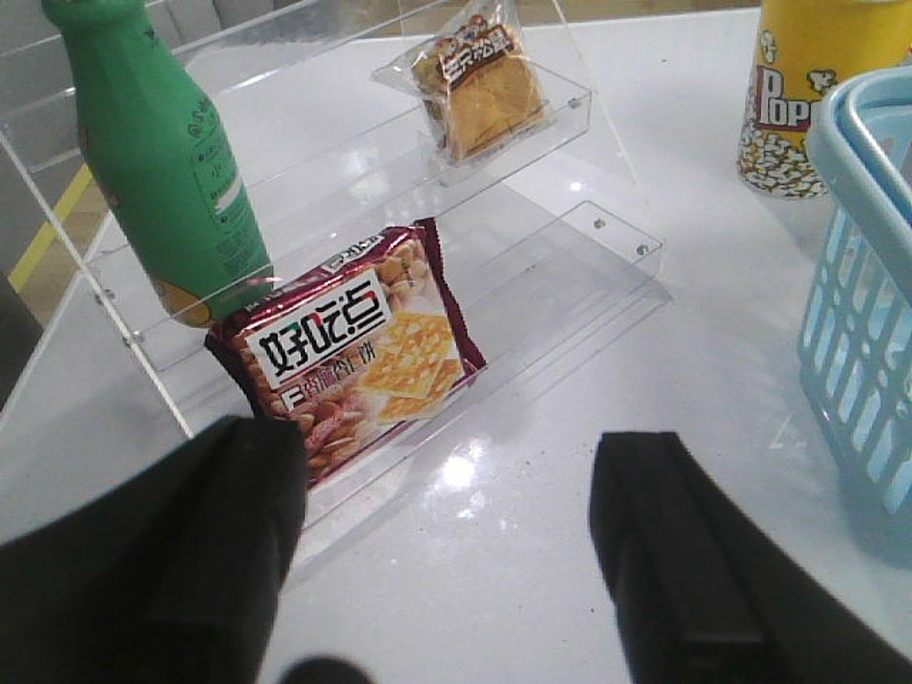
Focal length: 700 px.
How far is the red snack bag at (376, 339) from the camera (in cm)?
41.1
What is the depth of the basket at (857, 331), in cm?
38.3
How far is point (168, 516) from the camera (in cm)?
8.4
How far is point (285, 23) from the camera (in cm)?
40.5
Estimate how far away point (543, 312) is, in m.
0.52
